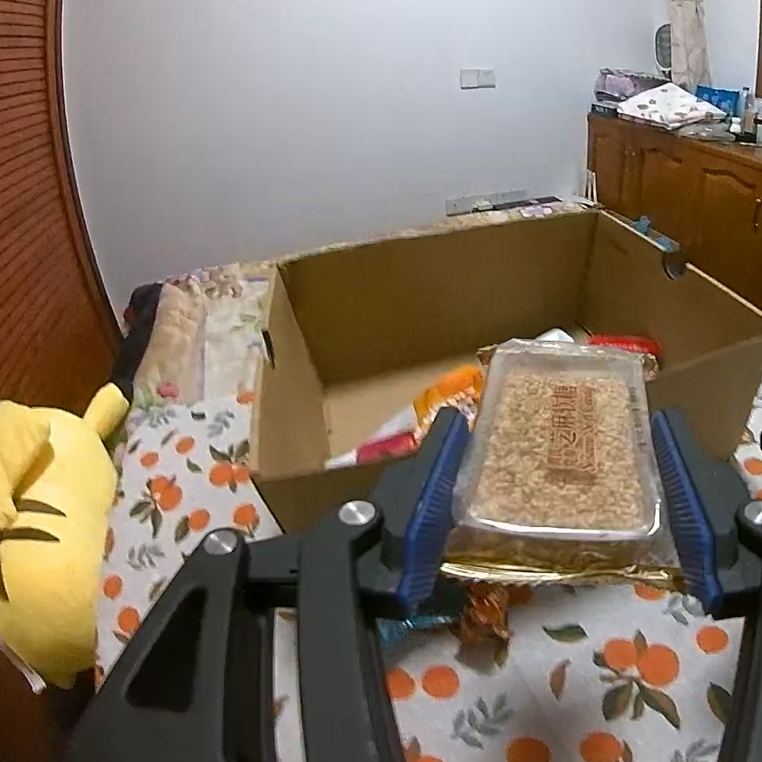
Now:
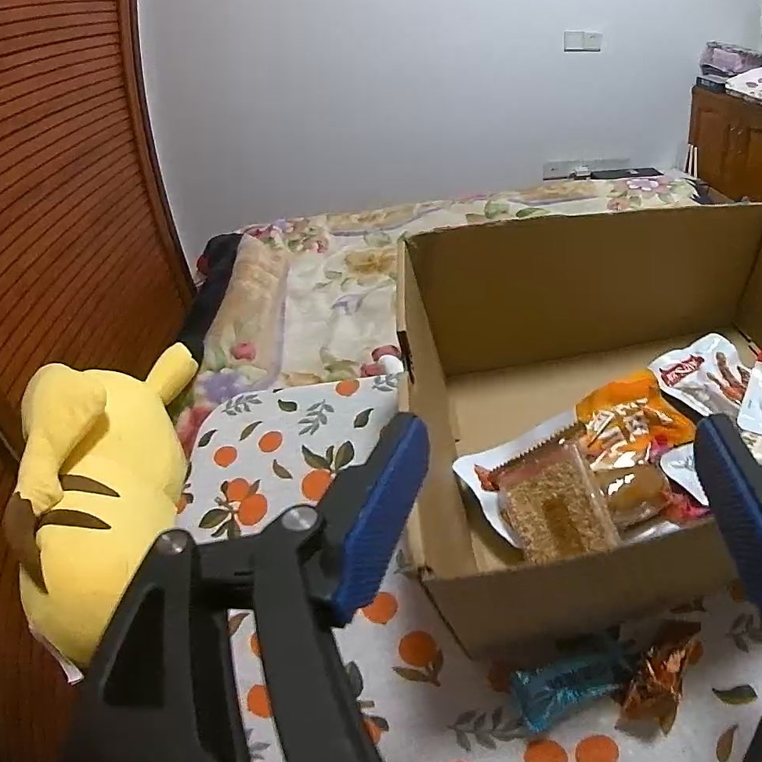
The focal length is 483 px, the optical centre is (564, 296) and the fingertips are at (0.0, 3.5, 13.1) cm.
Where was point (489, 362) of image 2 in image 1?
[362, 369]
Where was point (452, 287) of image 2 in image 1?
[321, 304]
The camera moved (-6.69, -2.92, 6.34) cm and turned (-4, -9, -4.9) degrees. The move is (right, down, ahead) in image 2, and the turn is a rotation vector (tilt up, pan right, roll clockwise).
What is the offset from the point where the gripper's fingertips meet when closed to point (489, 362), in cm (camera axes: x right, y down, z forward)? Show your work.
Same point in image 1: (362, 369)
Lens distortion: too large to triangulate
Depth ≈ 37.8 cm
Right of the camera = (x − centre x) × depth ÷ focal length = (489 − 564) × 37.8 ÷ 483 = -5.9 cm
Down from the camera = (y − centre y) × depth ÷ focal length = (362 − 296) × 37.8 ÷ 483 = 5.2 cm
Offset = (right, down, depth) − fingertips = (-5.9, 5.2, 37.8) − (0.0, 3.5, 13.1) = (-5.9, 1.7, 24.7) cm
If I closed now, would that point be between the fingertips? no
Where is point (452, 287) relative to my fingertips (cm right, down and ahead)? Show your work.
Same point in image 1: (321, 304)
Lens distortion: too large to triangulate
Depth ≈ 33.8 cm
Right of the camera ≈ -8.0 cm
Down from the camera ≈ -0.7 cm
Offset = (right, down, depth) − fingertips = (-8.0, -0.7, 33.8) − (0.0, 3.5, 13.1) = (-8.0, -4.2, 20.7) cm
If I closed now, would that point be between the fingertips? no
